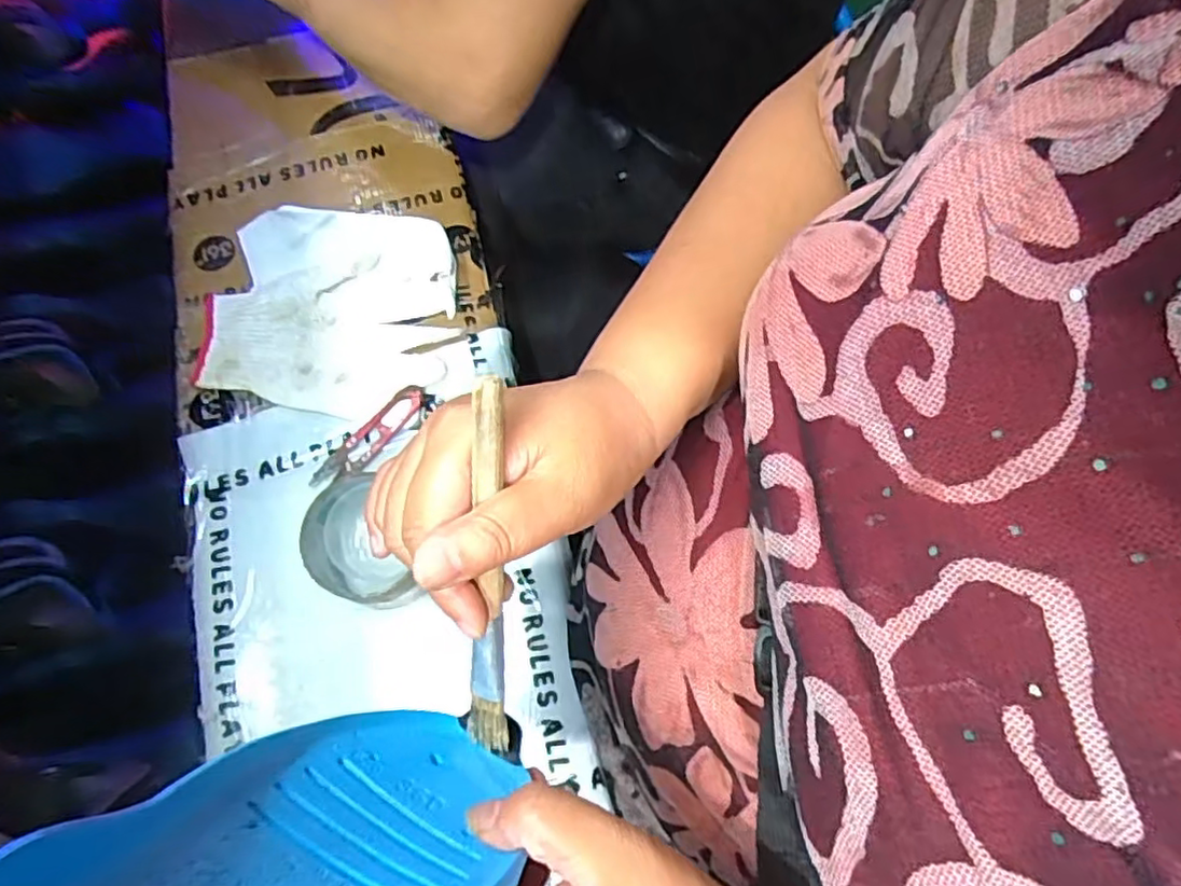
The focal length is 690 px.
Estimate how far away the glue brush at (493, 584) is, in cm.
25.5
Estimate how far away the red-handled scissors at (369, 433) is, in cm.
50.6
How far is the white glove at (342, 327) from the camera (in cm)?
53.5
